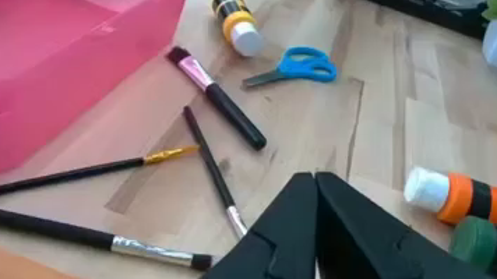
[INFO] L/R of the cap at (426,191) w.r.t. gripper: right
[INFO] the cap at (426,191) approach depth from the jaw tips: 17 centimeters
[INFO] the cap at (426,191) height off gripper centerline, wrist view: down: 10 centimeters
